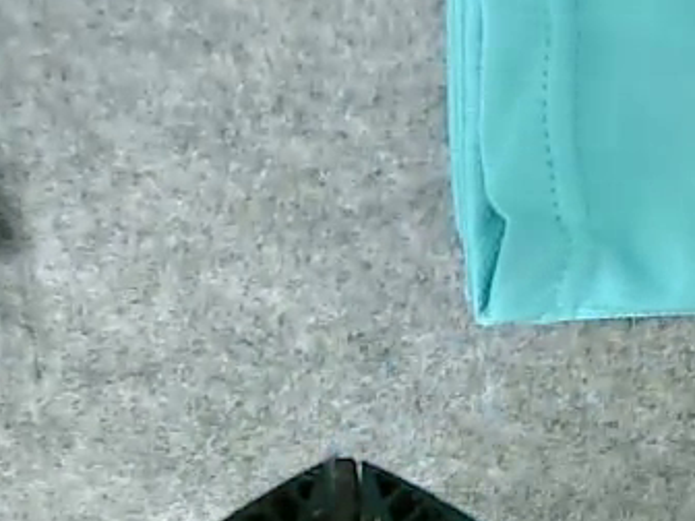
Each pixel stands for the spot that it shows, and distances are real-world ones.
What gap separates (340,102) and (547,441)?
0.082 m

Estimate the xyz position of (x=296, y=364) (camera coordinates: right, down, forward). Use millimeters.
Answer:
(-10, 21, 190)

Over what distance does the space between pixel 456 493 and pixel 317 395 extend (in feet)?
0.123

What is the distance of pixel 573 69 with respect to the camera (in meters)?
0.157

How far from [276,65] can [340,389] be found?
2.58 inches

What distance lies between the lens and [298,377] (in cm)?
19.1

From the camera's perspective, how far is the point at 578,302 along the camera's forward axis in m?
0.163

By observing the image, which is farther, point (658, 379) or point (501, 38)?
point (658, 379)

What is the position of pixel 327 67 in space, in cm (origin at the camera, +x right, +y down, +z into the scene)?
(-0.3, -3.4, 17.0)

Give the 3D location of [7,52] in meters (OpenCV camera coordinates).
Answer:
(-0.059, -0.036, 0.172)

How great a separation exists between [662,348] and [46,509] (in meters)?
0.135

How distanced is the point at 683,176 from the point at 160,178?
0.095m

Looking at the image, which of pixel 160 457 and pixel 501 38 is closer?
pixel 501 38

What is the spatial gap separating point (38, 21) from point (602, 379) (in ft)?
0.411

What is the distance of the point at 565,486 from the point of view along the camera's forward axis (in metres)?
0.197

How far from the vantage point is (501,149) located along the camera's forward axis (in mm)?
155

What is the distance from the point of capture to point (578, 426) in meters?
0.192

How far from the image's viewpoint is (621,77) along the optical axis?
6.33 inches

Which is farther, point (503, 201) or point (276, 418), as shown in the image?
point (276, 418)

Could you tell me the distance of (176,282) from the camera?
0.185 meters

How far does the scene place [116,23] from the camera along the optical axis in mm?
170
